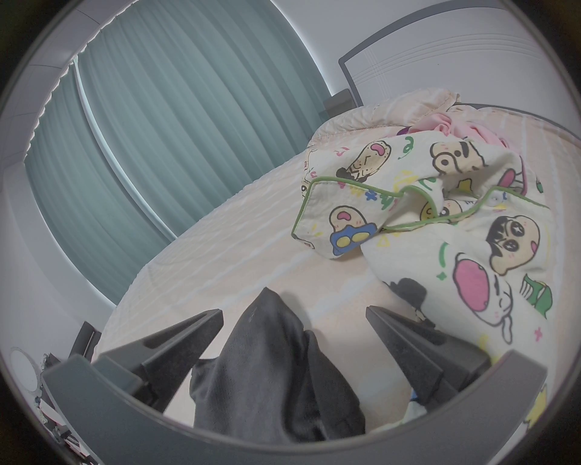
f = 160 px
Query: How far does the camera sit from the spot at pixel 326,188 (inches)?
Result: Approx. 4.1in
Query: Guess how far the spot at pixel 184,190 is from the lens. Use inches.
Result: Approx. 42.5in
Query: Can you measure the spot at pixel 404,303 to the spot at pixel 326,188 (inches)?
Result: Approx. 4.2in
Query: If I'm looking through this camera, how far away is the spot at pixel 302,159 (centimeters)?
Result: Approx. 67.2cm
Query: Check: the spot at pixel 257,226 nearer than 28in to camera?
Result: Yes
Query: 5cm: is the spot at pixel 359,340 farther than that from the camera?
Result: Yes
